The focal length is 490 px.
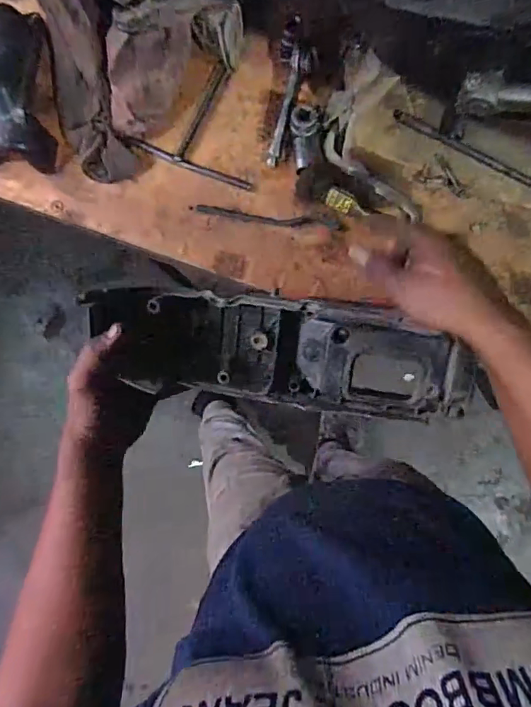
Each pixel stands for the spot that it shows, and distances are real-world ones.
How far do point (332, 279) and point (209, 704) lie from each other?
0.430m

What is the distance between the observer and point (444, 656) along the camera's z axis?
0.215 m

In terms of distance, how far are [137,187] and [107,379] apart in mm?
262

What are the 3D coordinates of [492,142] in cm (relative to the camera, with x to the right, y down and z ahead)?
(25.9, -24.2, 54.5)

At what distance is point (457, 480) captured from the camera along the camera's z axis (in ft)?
3.848

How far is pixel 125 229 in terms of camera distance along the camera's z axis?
0.586m

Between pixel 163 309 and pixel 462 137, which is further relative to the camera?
pixel 462 137

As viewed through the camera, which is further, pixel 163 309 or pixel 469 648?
pixel 163 309

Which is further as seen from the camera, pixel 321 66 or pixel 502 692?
pixel 321 66

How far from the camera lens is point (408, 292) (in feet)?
1.296

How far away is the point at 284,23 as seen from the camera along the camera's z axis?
0.538 meters

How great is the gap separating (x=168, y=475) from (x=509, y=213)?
931mm

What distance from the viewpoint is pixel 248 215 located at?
1.855 ft

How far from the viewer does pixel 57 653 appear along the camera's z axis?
0.387 m

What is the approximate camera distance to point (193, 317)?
48.4 cm

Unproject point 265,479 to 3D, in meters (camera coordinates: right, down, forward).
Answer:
(0.001, 0.188, 0.752)

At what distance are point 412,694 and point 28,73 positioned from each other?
64.5 centimetres

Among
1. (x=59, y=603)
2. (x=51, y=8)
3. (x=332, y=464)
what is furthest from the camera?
(x=332, y=464)

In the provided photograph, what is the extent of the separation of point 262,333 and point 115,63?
0.325 metres

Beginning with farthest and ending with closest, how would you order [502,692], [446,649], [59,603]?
[59,603] > [446,649] > [502,692]

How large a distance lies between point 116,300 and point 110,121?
247mm

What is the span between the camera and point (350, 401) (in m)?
0.467

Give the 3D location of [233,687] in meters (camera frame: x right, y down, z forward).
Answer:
(-0.014, 0.146, 0.223)
